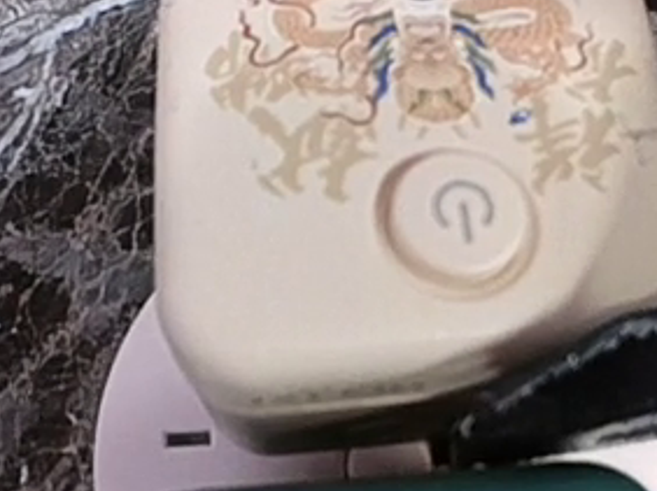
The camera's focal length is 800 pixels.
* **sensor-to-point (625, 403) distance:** 6.6 centimetres
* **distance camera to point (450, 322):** 7.0 centimetres
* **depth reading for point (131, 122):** 20.4 centimetres
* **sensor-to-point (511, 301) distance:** 7.0 centimetres
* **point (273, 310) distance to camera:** 7.0 centimetres
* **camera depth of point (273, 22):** 8.0 centimetres
